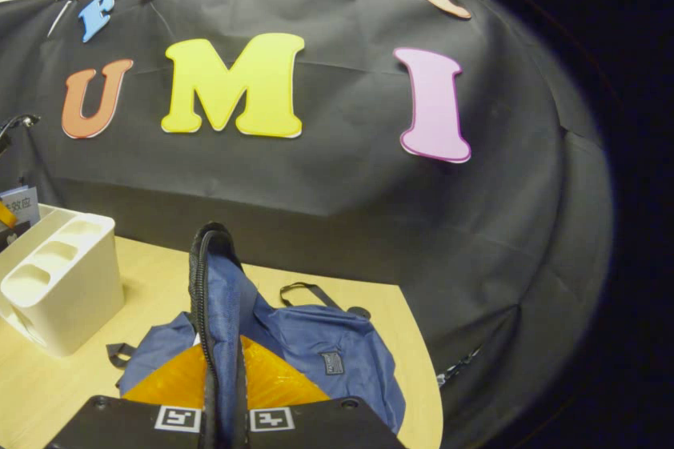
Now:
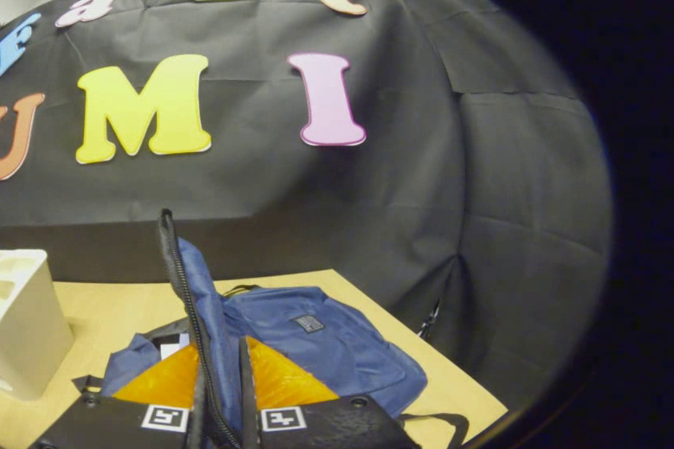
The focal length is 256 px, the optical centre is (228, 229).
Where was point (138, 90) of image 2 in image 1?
[228, 65]
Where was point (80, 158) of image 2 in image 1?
[165, 126]
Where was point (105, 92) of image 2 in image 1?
[193, 64]
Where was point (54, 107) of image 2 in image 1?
[142, 74]
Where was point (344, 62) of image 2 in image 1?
[456, 65]
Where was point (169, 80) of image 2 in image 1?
[261, 58]
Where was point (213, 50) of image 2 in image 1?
[310, 31]
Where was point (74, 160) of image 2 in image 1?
[159, 127]
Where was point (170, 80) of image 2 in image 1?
[263, 58]
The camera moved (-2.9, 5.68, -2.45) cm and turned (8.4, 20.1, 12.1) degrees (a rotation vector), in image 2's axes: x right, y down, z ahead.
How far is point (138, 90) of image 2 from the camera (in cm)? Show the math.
Same point in image 1: (228, 65)
Lens distortion: too large to triangulate
Depth by eye ≈ 52.5 cm
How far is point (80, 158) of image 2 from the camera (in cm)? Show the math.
Same point in image 1: (165, 126)
Lens distortion: too large to triangulate
Depth by eye ≈ 55.8 cm
